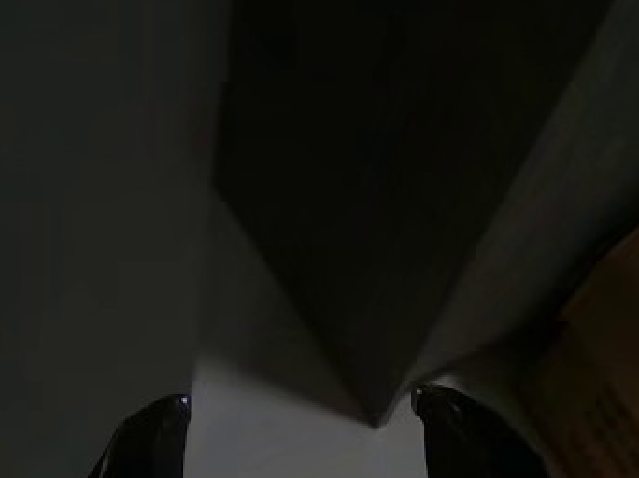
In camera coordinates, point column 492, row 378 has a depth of 92.0 centimeters.
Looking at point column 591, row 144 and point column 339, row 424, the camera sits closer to point column 591, row 144.
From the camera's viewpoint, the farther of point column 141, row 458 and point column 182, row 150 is point column 182, row 150.
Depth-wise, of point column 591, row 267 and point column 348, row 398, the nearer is point column 591, row 267.
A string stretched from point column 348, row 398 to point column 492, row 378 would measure 17.9 centimeters.
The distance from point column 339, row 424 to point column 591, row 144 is 42.7 centimeters.
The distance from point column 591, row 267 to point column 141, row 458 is 72.4 centimeters.
